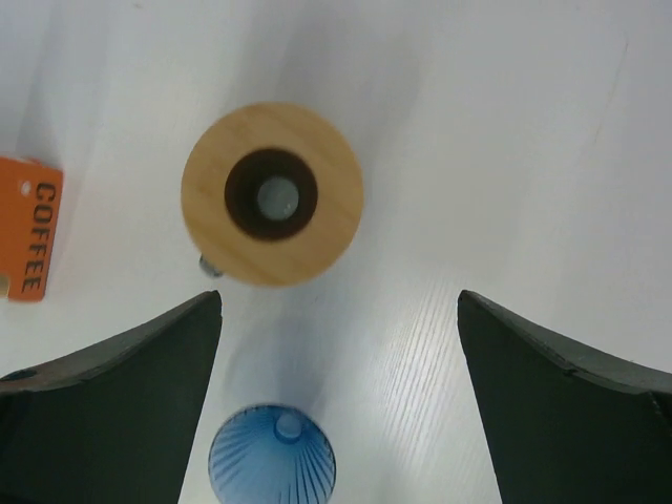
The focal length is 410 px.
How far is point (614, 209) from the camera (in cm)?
35.8
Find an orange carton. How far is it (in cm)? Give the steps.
Position in the image: (32, 186)
Edge pixels: (31, 160), (31, 300)
Span in pixels = 300 - 160 = 140 px
Physical span: about 12.6 cm
Depth = focal length * physical span / span in pixels = 410 * 12.6 / 140 = 36.9 cm
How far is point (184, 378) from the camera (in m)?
0.115
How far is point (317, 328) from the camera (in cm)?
37.5
